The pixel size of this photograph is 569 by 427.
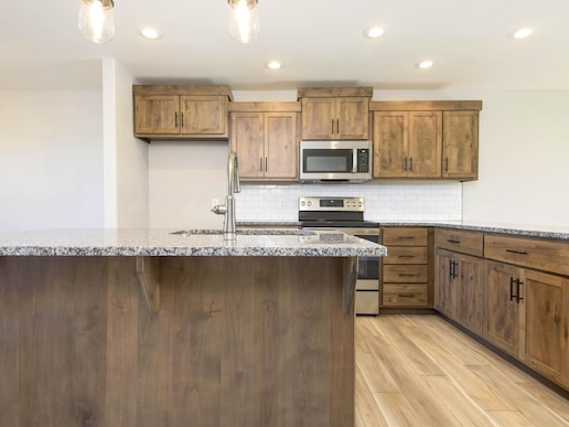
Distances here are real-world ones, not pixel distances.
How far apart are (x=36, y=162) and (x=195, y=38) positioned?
2637 mm

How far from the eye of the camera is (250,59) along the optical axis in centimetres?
286

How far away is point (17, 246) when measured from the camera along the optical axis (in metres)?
0.99

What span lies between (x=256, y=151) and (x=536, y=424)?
9.66ft

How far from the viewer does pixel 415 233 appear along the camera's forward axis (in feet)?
10.4

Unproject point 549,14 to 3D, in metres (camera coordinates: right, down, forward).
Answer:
(1.90, -1.43, 2.26)

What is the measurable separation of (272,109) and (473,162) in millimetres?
2269

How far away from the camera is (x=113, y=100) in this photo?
2.83 metres

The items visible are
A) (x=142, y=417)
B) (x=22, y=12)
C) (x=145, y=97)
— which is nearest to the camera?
(x=142, y=417)

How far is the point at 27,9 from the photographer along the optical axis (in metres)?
2.12

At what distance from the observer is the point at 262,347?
1240 mm

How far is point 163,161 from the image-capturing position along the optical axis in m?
3.66

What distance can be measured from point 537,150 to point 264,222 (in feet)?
10.8

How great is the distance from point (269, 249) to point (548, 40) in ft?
10.4

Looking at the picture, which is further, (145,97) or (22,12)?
(145,97)

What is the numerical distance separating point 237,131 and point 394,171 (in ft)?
5.79

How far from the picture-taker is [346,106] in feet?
11.0

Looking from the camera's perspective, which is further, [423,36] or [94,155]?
[94,155]

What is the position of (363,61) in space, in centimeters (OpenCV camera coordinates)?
(74, -144, 293)

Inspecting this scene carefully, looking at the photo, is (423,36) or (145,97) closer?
(423,36)

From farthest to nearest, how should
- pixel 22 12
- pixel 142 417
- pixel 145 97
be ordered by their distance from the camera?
pixel 145 97, pixel 22 12, pixel 142 417

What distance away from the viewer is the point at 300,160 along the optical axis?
132 inches

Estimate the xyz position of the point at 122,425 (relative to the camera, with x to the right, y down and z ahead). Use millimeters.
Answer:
(-666, 871, 1232)
